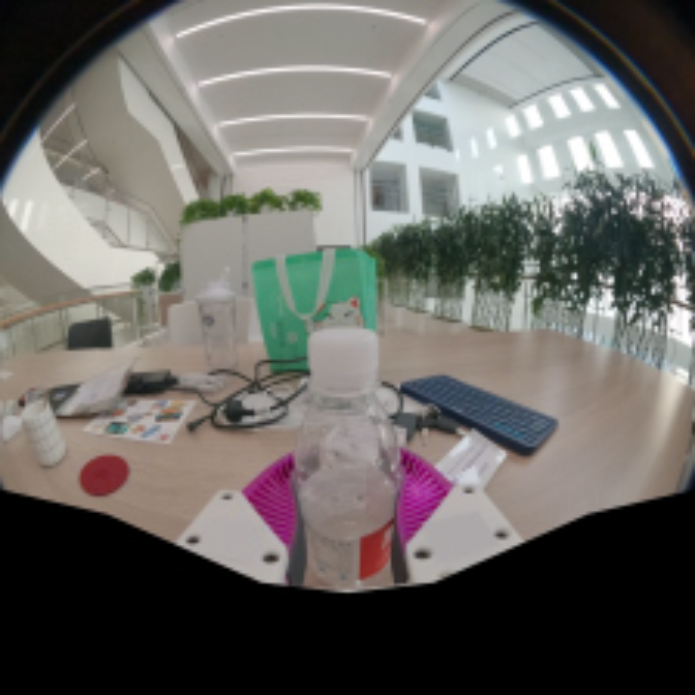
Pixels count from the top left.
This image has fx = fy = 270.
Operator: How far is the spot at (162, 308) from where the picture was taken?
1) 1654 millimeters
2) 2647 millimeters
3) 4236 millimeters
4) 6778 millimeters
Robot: 2
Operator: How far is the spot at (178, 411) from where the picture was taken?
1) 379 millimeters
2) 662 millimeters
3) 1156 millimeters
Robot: 1
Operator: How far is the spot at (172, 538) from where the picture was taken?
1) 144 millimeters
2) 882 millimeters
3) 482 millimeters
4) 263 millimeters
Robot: 1
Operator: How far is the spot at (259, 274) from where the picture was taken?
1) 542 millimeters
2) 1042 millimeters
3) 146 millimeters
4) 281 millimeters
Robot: 1
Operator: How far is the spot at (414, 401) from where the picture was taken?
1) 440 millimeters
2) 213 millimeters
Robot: 1
